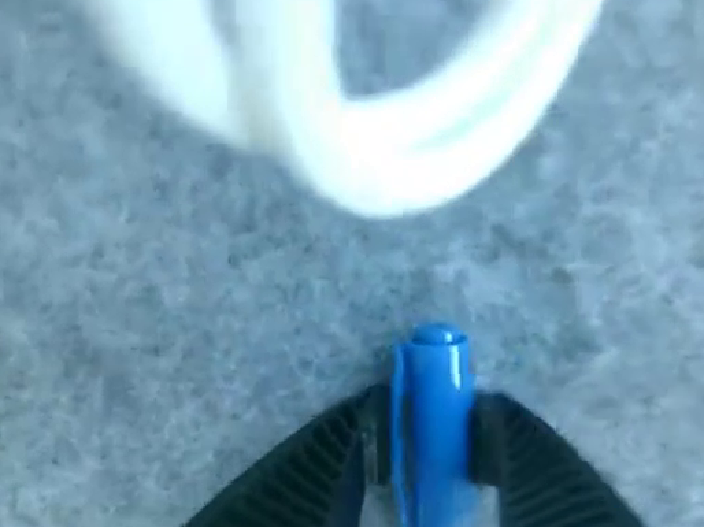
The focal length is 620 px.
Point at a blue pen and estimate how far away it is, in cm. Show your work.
Pixel: (432, 385)
Opposite edges: (391, 471), (467, 468)
Size in the image = sqrt((467 - 391)**2 + (471 - 468)**2) = 76 px
Actual size ~ 1.4 cm
Depth = focal length * actual size / size in the image = 620 * 1.4 / 76 = 11.4 cm
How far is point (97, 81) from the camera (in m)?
0.112
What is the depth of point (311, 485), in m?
0.095
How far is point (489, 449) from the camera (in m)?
0.105
